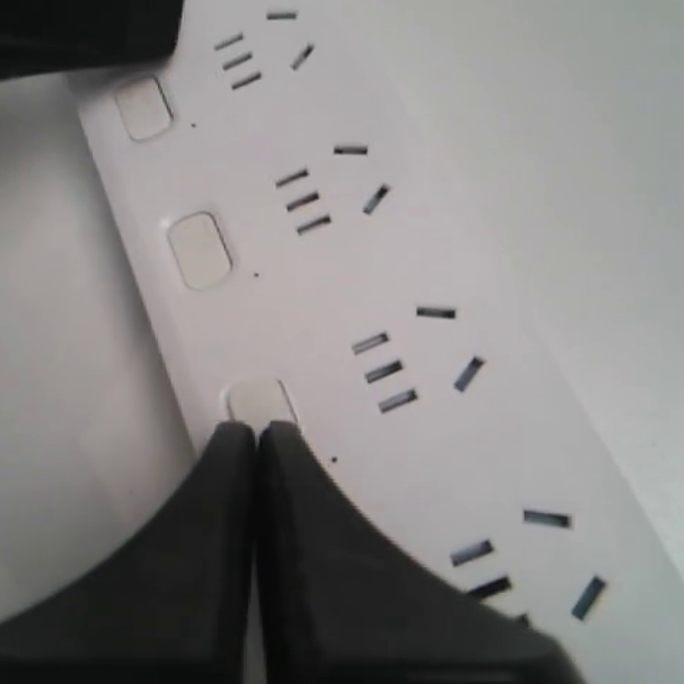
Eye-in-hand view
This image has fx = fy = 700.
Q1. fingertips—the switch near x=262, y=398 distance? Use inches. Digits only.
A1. 1.1

